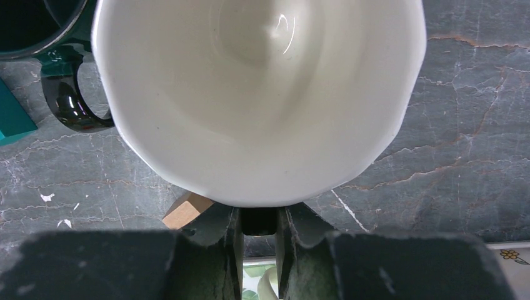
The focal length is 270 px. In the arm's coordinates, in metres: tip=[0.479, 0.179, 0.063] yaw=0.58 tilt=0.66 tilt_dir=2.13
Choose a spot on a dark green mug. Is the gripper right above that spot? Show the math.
Dark green mug: pixel (45, 25)
Where the gripper would land: (260, 181)
Gap right in the image ≈ -0.123 m
Gap up in the image ≈ 0.086 m
Image right, in the arm's axes = (cos(yaw), sin(yaw)) = (cos(0.58), sin(0.58)) = (0.836, 0.548)
Image up, in the arm's axes = (-sin(yaw), cos(yaw)) = (-0.548, 0.836)
Move = gap right * image right + gap up * image up = -0.123 * (0.836, 0.548) + 0.086 * (-0.548, 0.836) = (-0.150, 0.004) m
Target = tip + move = (0.479, 0.179) + (-0.150, 0.004) = (0.329, 0.183) m
Distance to move = sqrt((-0.150)^2 + 0.004^2) = 0.150 m
Lined up (within 0.02 m)? 0.150 >= 0.02, so no
